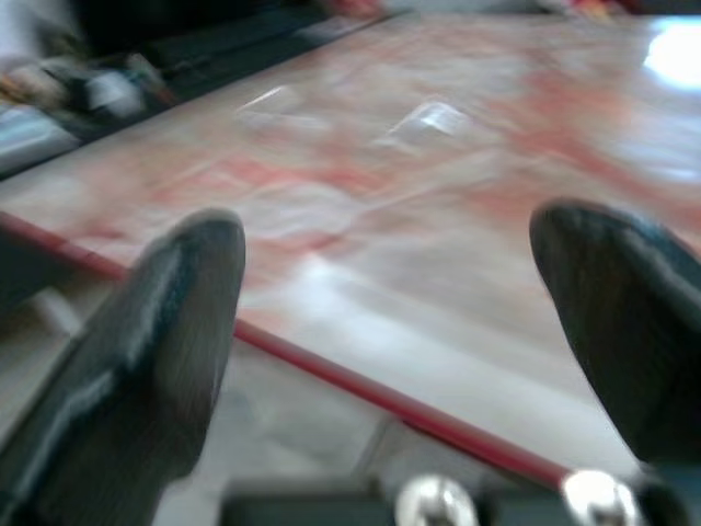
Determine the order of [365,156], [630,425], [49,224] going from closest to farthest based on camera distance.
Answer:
[630,425]
[49,224]
[365,156]

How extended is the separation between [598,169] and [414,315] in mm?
238

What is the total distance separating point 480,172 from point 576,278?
311 mm

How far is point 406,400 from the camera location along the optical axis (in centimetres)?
19.4

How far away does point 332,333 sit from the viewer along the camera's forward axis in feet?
0.752

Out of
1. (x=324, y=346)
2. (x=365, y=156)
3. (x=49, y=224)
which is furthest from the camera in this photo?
(x=365, y=156)

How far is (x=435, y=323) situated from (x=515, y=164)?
0.711 feet

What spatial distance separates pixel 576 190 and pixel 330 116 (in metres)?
0.299

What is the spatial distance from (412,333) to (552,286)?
136mm

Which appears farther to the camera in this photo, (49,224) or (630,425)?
(49,224)

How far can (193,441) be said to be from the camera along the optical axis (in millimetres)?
75

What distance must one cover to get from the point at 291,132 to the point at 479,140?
0.202 m

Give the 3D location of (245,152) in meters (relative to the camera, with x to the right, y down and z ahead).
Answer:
(-0.105, -0.103, 0.453)

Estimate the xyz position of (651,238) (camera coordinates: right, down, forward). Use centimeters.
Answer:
(4.8, -0.3, 7.0)

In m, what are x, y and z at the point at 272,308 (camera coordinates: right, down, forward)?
(-0.043, 0.030, 0.248)

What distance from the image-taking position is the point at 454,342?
0.217 m

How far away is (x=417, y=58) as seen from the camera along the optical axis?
31.43 inches

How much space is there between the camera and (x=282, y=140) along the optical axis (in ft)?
1.563

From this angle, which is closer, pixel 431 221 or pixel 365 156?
pixel 431 221

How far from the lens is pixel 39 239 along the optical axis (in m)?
0.343

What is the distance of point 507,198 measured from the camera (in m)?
0.335

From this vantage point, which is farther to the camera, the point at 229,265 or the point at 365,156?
the point at 365,156

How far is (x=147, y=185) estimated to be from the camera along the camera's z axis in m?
0.405
